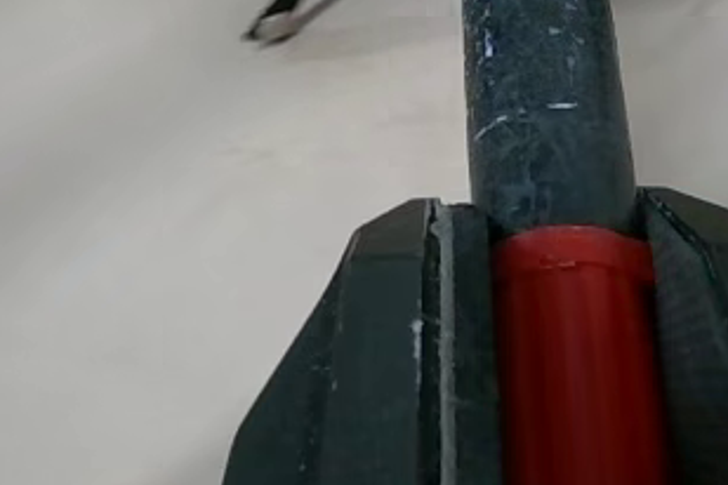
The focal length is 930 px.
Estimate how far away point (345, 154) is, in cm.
17.9
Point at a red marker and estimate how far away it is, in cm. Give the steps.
Location: (540, 71)
Opposite edges: (473, 182), (630, 166)
Apparent span = √((630 - 473)² + (182 - 166)²) = 158 px
Physical span ≈ 1.6 cm
Distance = focal length · physical span / apparent span = 930 · 1.6 / 158 = 9.4 cm
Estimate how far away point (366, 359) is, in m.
0.065
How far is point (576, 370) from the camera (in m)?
0.074
